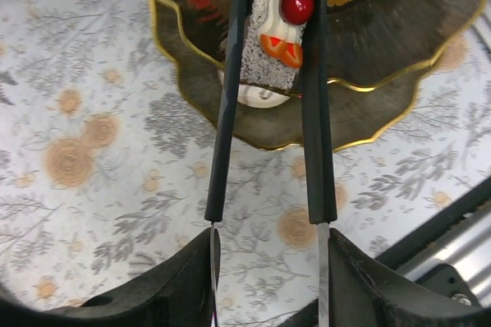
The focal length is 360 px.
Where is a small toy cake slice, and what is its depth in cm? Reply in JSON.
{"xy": [281, 8], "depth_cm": 14.5}
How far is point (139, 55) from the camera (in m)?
0.32
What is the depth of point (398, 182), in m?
0.33
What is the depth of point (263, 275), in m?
0.33
